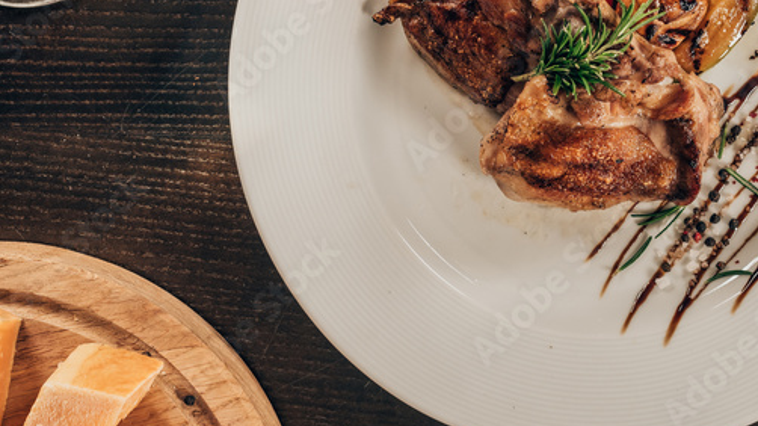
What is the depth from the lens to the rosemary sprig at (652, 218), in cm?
71.7
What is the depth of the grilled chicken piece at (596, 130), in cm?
67.4
